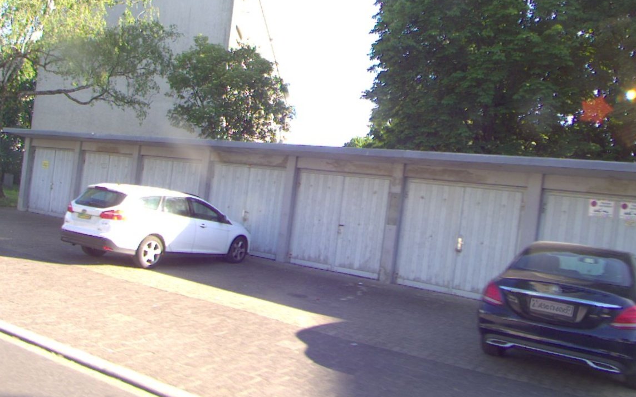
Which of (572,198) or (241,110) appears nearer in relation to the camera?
(572,198)

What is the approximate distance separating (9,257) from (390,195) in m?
7.66

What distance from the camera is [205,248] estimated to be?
1166 centimetres

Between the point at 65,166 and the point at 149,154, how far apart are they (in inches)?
162

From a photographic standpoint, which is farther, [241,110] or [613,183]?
[241,110]

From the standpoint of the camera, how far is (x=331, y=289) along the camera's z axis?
35.6 ft

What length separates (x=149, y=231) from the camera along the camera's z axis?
10.3 meters

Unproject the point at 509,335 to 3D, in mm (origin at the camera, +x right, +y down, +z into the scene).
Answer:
(1978, 1365, 5663)

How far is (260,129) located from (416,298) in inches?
617

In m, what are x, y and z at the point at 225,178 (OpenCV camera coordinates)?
(-2.49, -0.50, 14.78)

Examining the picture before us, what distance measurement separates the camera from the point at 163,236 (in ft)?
34.6

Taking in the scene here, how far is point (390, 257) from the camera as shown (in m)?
12.0

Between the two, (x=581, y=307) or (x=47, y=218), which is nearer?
(x=581, y=307)

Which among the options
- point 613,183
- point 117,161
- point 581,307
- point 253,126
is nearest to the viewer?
point 581,307

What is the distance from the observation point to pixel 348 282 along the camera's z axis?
1172 cm

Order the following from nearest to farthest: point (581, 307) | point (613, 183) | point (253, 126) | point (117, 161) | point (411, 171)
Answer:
point (581, 307)
point (613, 183)
point (411, 171)
point (117, 161)
point (253, 126)

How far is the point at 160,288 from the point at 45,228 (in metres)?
8.22

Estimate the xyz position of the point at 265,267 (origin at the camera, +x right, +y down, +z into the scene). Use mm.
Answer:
(-1200, 1530, 12652)

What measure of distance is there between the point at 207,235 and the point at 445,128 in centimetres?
1145

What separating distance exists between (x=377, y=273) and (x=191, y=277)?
4254 mm

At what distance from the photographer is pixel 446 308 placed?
9.95 metres

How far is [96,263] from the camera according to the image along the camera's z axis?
10219mm

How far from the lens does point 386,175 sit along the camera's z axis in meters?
12.3
